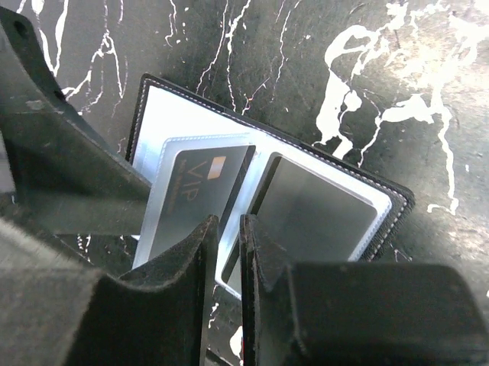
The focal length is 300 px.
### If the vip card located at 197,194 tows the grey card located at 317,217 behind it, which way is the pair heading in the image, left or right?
Left

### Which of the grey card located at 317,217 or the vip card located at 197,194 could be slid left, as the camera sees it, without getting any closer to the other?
The vip card

